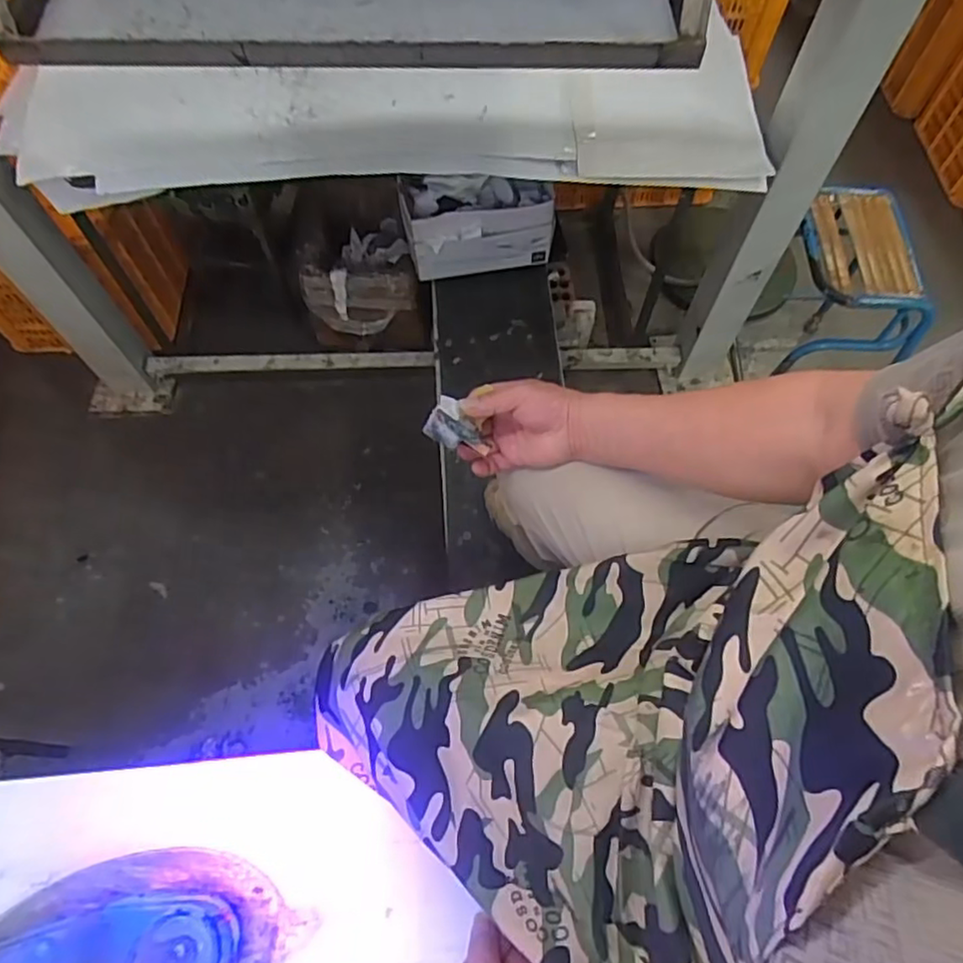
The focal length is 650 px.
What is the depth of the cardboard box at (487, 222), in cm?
135.3
